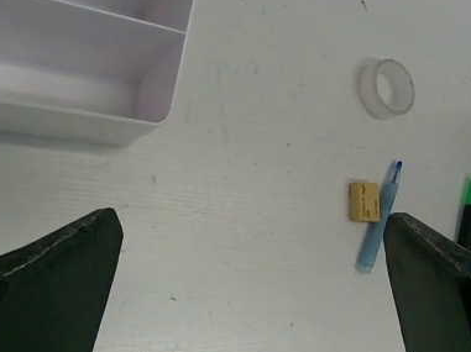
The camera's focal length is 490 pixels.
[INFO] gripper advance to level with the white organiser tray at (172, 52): 5.6 inches
